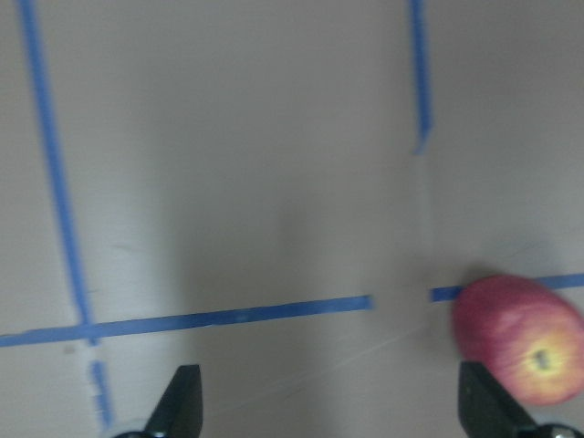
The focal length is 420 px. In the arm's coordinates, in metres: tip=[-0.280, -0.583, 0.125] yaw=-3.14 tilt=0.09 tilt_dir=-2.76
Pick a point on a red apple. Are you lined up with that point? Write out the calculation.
Red apple: pixel (514, 326)
Spot straight below the gripper: (298, 288)
Offset right in the picture ~ 0.120 m
Offset up in the picture ~ -0.012 m
Picture right, in the arm's axes = (cos(yaw), sin(yaw)) = (cos(-3.14), sin(-3.14)) = (-1.000, -0.002)
Picture up, in the arm's axes = (-sin(yaw), cos(yaw)) = (0.002, -1.000)
Move = offset right * picture right + offset up * picture up = 0.120 * (-1.000, -0.002) + (-0.012) * (0.002, -1.000) = (-0.120, 0.012) m
New position = tip + move = (-0.280, -0.583) + (-0.120, 0.012) = (-0.400, -0.571) m
Distance to move = sqrt((-0.120)**2 + 0.012**2) = 0.121 m
Lined up (within 0.02 m)? 0.121 >= 0.02, so no
